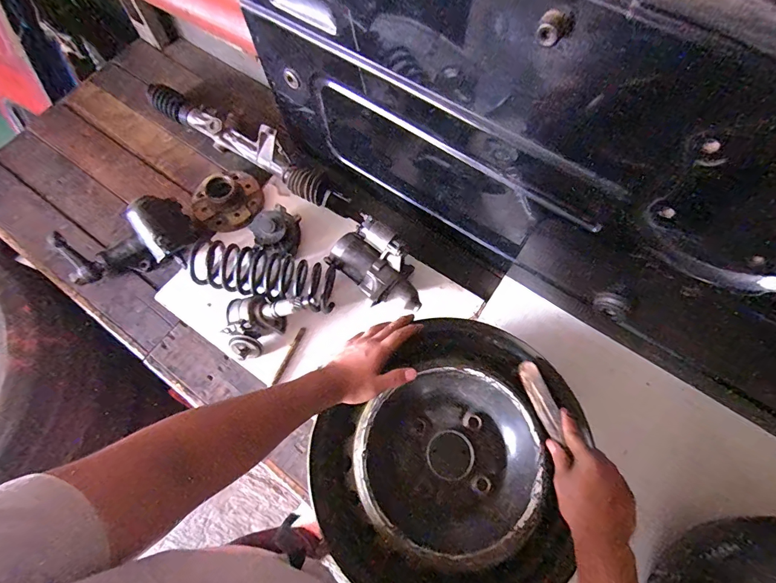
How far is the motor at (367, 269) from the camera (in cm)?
76.1
